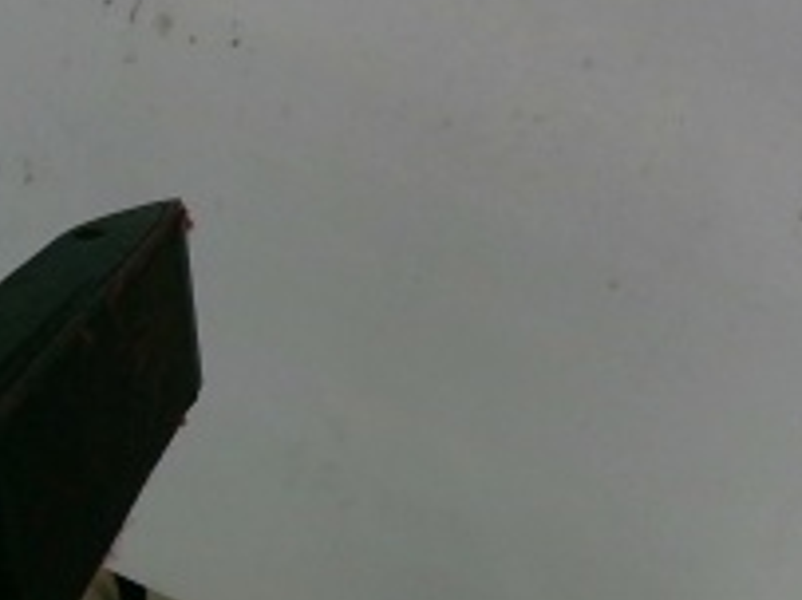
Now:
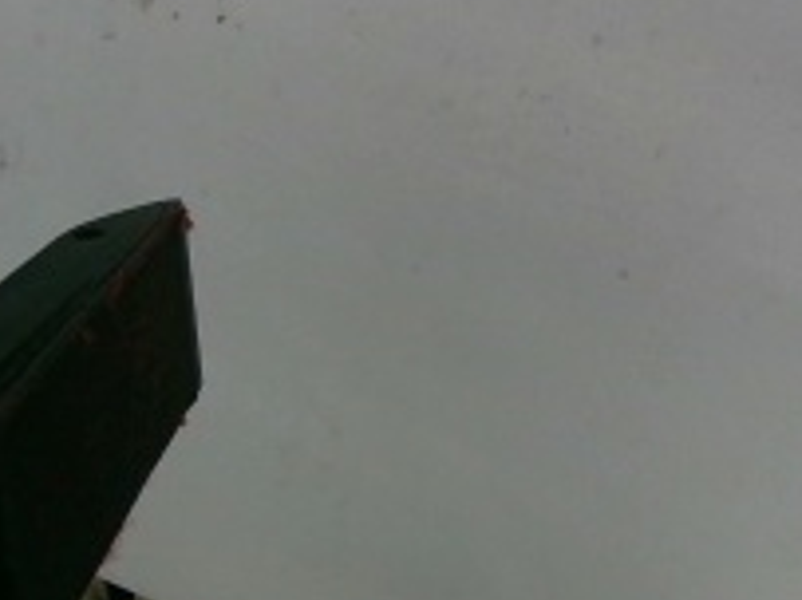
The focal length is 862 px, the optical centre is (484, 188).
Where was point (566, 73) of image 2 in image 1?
[559, 94]
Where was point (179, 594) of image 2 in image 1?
[191, 590]
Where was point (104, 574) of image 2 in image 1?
[109, 573]
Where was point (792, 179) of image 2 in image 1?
[772, 195]
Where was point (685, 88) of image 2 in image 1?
[671, 109]
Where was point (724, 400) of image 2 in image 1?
[710, 406]
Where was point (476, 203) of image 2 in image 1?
[474, 217]
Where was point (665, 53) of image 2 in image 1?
[652, 76]
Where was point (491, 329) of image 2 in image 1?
[488, 337]
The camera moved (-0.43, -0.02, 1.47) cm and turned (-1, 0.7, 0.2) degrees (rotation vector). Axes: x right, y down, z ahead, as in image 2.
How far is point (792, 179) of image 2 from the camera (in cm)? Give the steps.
Match in image 1: (772, 195)
Lens distortion: small
Without the rotation = (772, 195) rotated by (1, -0.7, -0.2) degrees = (760, 179)
Disparity in x = 760 - 792 = -32 px
Pixels from centre = 760 - 484 = 276 px
Depth = (focal length * move right - pixels from centre * move ahead) / disparity = (862 * (-0.43) - 276 * 1.47) / (-32) = (-370.66 - 405.72) / (-32) = -776.38 / (-32) = 24.3 cm
